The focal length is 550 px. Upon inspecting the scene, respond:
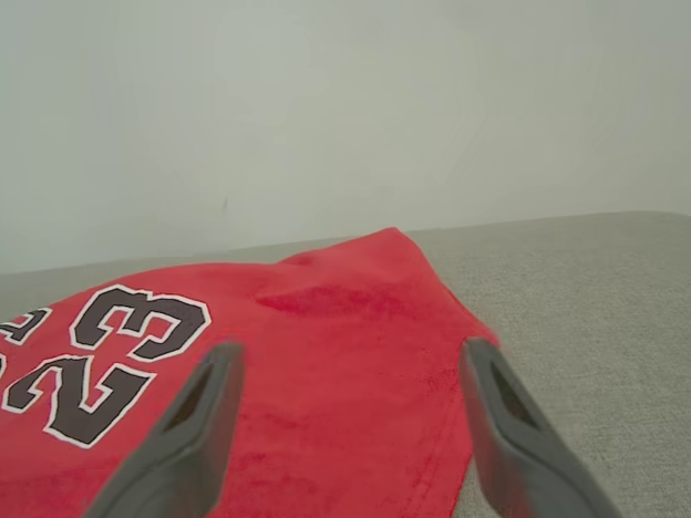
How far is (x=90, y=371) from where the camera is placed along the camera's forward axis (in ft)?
0.895

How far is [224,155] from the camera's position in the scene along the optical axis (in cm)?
63.2

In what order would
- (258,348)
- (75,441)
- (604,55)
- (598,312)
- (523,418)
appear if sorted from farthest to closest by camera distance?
(604,55)
(598,312)
(258,348)
(75,441)
(523,418)

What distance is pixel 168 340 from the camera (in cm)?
28.1

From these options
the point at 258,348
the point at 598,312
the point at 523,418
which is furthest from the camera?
the point at 598,312

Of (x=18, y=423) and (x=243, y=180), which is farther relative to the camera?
(x=243, y=180)

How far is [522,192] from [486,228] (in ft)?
0.578

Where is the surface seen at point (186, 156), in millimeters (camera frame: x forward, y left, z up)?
(633, 176, 111)

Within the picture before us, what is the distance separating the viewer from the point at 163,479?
3.04 inches

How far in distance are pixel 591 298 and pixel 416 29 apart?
1.186ft

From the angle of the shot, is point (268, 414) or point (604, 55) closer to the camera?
point (268, 414)

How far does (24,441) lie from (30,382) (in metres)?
0.044

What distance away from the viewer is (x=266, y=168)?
0.637 meters

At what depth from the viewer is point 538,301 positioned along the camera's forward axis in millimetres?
347

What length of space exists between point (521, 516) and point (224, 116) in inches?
23.46

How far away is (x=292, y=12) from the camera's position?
0.581 metres

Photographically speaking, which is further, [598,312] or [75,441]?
[598,312]

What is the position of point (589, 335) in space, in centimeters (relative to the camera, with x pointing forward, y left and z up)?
(30.6, -14.2, -4.4)

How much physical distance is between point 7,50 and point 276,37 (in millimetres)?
276

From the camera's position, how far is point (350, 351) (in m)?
0.280

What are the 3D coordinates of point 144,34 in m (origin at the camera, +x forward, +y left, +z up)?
(0.590, 0.201, 0.223)

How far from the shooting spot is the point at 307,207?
2.138 feet

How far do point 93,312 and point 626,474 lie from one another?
0.286 meters
